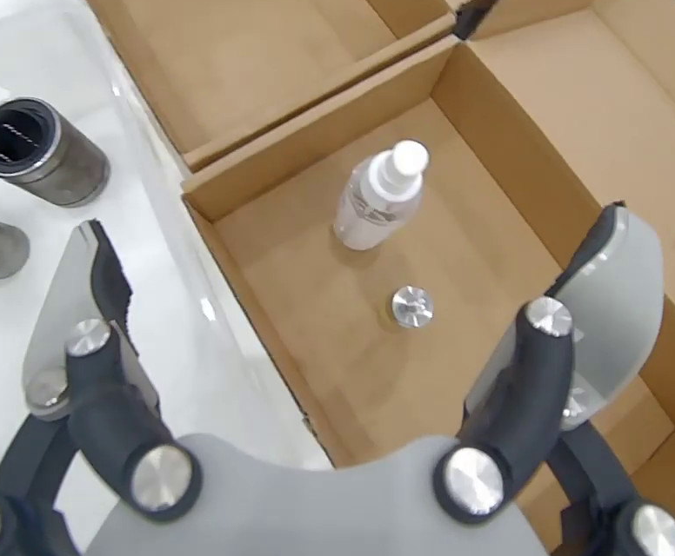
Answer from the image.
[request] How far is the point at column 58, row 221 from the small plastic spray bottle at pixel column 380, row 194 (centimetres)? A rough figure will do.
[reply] About 24 centimetres.
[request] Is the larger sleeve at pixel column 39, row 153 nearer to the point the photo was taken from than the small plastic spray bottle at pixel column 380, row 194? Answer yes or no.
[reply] no
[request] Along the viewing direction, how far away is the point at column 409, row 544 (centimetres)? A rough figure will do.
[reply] Looks like 6 centimetres.
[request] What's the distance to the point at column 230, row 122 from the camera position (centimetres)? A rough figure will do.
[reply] I'd estimate 30 centimetres.
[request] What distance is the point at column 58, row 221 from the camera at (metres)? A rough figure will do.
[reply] About 0.29 metres.
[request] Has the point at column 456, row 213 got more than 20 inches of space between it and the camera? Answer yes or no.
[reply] no
